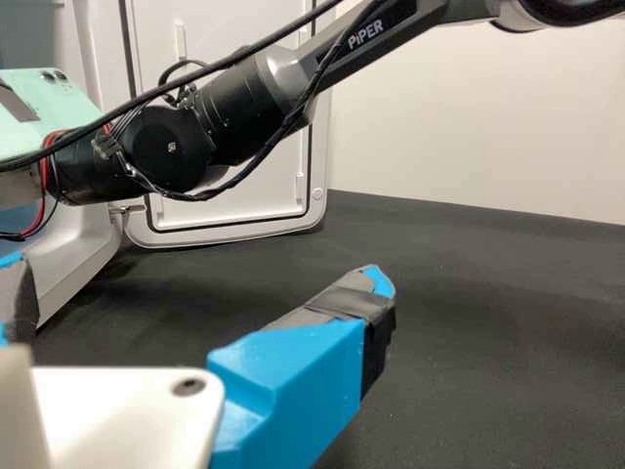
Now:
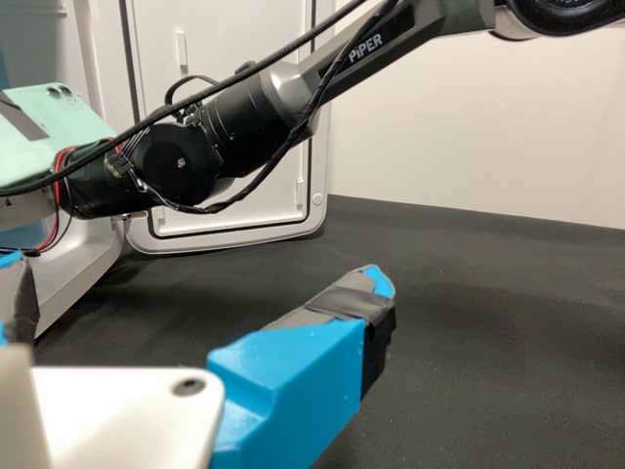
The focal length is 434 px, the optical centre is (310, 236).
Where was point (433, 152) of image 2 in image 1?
[433, 147]
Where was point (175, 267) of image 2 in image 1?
[174, 261]
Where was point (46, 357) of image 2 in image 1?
[41, 351]
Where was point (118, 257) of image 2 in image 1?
[117, 251]
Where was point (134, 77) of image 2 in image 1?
[132, 69]
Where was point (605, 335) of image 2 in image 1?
[606, 330]
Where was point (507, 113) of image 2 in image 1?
[508, 108]
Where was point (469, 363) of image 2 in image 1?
[469, 358]
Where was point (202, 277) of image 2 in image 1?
[201, 272]
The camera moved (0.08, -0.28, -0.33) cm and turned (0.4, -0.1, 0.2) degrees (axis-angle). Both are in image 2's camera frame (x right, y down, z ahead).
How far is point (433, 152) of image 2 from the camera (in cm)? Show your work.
In image 1: (433, 147)
Lens distortion: small
Corrected for the turn = (433, 147) rotated by (-0.4, 0.1, -0.2) degrees = (433, 150)
Shift in y = 150 - 152 = -2 px, too small to triangulate
Depth by eye ~ 74.7 cm
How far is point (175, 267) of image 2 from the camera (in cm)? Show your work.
In image 1: (174, 261)
Lens distortion: small
Corrected for the turn = (174, 261) rotated by (-0.4, 0.1, -0.2) degrees = (175, 265)
Shift in y = 265 - 267 = -2 px, too small to triangulate
Depth by eye ~ 53.7 cm
